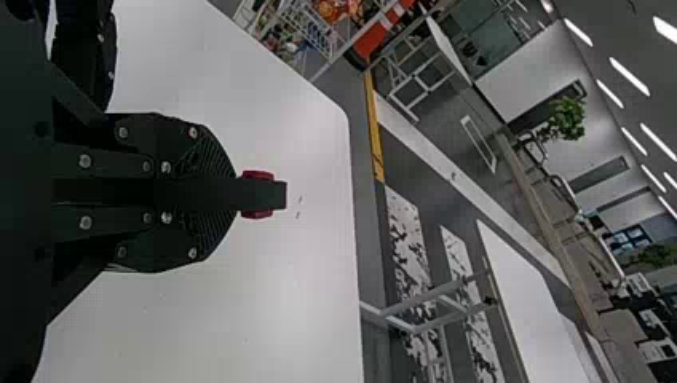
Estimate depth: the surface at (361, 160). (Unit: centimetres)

253.6

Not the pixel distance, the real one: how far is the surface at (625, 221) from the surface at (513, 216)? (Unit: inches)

172.7

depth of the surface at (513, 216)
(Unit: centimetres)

517.1

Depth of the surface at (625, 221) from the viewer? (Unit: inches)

298.0

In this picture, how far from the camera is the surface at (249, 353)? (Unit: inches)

16.0

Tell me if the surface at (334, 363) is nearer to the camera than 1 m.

yep

